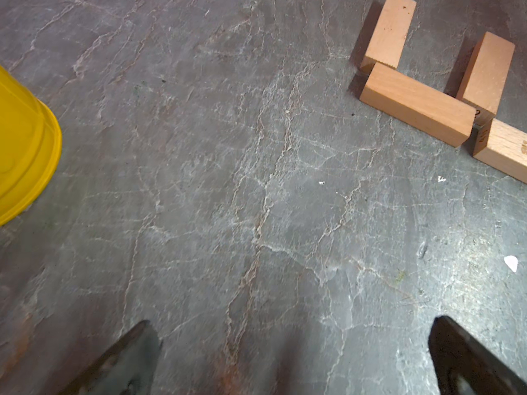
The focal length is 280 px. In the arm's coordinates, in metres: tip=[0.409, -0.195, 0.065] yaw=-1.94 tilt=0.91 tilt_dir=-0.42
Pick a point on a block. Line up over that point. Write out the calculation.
Block: pixel (393, 93)
Where the gripper would land: (288, 325)
Error right in the picture ~ 0.071 m
Error up in the picture ~ 0.136 m
Picture right, in the arm's axes = (cos(yaw), sin(yaw)) = (cos(-1.94), sin(-1.94)) = (-0.361, -0.933)
Picture up, in the arm's axes = (-sin(yaw), cos(yaw)) = (0.933, -0.361)
Move = error right * picture right + error up * picture up = 0.071 * (-0.361, -0.933) + 0.136 * (0.933, -0.361) = (0.101, -0.115) m
Goal = tip + move = (0.409, -0.195) + (0.101, -0.115) = (0.510, -0.310) m
Distance to move = sqrt(0.101**2 + (-0.115)**2) = 0.153 m
Lined up before moving (within 0.02 m)? 0.153 >= 0.02, so no
